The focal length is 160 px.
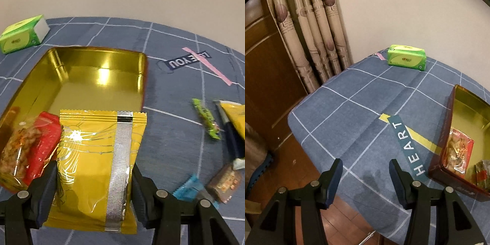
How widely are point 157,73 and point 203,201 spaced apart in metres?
0.235

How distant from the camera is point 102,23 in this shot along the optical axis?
14.64 inches

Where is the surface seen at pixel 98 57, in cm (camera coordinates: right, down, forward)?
(-3.7, -11.1, 24.7)

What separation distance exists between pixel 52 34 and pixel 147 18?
0.890 feet

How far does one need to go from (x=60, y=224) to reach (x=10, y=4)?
74.7 cm

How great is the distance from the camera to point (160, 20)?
36.0 centimetres

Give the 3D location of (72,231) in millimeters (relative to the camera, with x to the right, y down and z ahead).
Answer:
(-52, 129, 143)

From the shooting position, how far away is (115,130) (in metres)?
0.118

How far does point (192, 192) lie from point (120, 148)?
11.2 centimetres

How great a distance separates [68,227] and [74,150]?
0.059m

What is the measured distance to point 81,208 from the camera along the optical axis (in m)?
0.091

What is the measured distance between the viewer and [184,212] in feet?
0.226

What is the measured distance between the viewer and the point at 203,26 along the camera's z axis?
1.068 feet

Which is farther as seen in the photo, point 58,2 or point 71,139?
point 58,2

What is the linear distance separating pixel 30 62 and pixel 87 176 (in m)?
0.319

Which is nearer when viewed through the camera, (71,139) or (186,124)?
(71,139)

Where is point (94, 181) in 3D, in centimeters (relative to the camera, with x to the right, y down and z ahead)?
(-1.8, 4.0, 9.8)

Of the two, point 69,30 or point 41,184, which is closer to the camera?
point 41,184

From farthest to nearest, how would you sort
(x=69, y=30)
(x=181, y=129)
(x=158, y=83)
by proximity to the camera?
(x=69, y=30)
(x=158, y=83)
(x=181, y=129)

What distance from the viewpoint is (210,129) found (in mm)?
199

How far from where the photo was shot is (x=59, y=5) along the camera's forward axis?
379mm

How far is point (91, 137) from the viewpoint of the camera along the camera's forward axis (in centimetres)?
11.5

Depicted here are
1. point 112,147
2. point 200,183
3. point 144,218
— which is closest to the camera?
point 144,218
